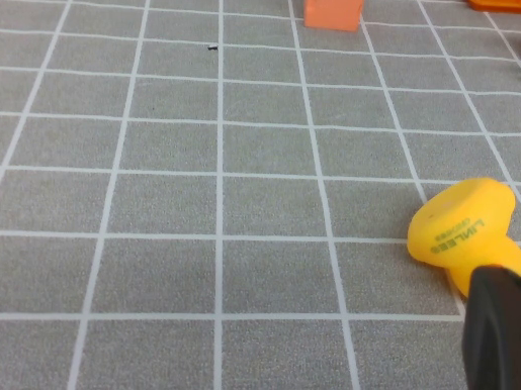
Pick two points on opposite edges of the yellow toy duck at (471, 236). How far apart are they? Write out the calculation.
Actual size ≈ 4.1 cm
Edge pixels: (414, 259), (510, 221)
Size in pixels = √((510 − 414)² + (259 − 221)²) = 103 px
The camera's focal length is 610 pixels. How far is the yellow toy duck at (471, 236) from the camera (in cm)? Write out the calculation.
Depth = focal length × actual size ÷ size in pixels = 610 × 4.1 ÷ 103 = 24.3 cm
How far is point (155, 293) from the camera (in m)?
0.242
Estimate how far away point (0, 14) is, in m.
0.389
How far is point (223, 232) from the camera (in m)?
0.270
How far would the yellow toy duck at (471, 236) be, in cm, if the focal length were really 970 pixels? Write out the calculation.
Depth = focal length × actual size ÷ size in pixels = 970 × 4.1 ÷ 103 = 38.6 cm
